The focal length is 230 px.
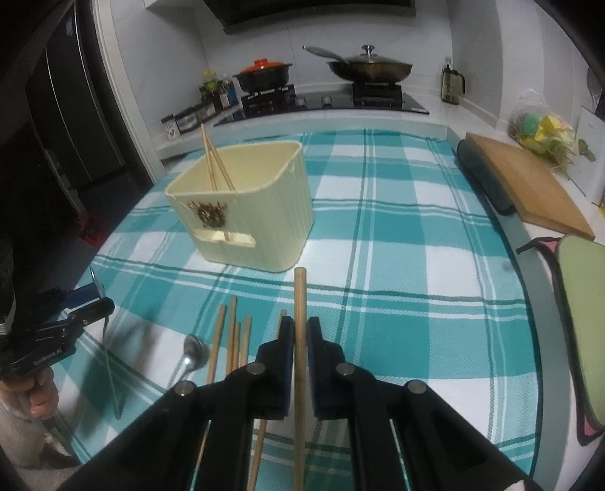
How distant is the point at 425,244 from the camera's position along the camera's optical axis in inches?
11.11

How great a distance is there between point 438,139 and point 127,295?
80.7 cm

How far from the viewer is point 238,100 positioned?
101.0cm

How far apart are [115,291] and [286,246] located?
0.333 metres

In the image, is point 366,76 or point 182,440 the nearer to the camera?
point 182,440

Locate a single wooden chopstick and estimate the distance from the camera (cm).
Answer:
[300,340], 11.9 cm

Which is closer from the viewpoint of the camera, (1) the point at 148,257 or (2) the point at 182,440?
(2) the point at 182,440

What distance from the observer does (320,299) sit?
26.0 cm

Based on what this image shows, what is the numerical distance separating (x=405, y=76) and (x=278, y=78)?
476 mm

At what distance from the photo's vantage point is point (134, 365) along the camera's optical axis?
0.230m

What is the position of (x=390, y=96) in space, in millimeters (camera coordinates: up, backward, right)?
(581, -621, 325)

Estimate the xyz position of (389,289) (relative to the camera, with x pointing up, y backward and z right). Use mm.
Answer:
(-33, -252, 105)

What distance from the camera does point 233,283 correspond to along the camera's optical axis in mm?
296

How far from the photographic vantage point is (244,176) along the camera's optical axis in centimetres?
33.3

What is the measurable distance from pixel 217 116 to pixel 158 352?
104.4 cm

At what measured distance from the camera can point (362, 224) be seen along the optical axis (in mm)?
326

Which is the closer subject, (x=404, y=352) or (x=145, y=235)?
(x=404, y=352)

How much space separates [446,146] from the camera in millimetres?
472
